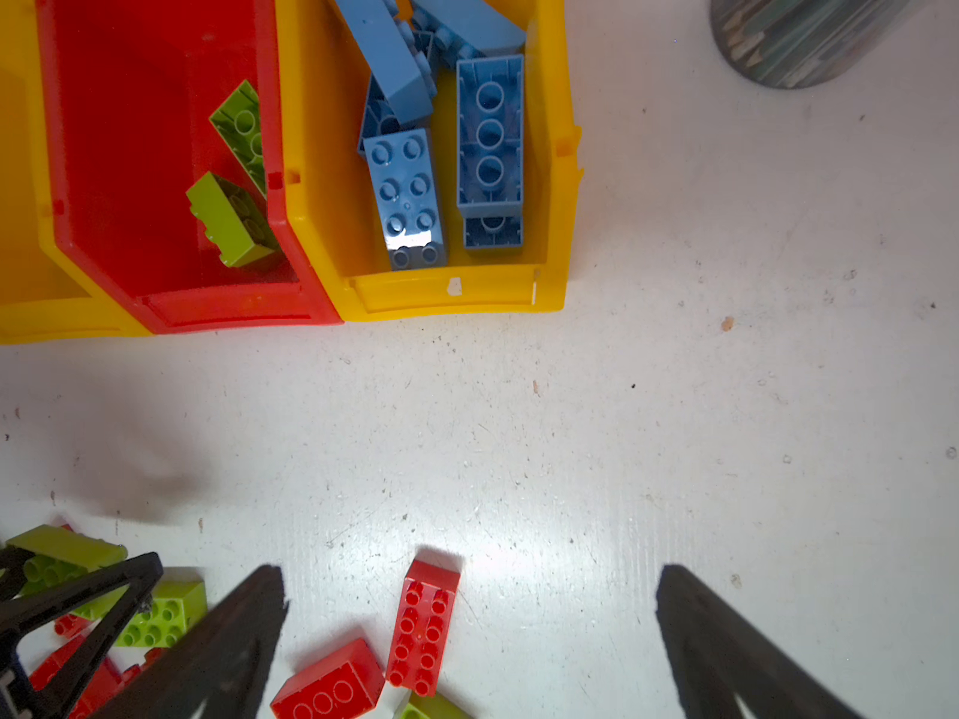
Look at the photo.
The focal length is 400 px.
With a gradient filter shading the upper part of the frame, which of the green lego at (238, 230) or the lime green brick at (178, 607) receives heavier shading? The green lego.
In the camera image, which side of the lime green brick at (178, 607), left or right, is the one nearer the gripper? Right.
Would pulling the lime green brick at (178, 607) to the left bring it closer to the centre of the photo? No.
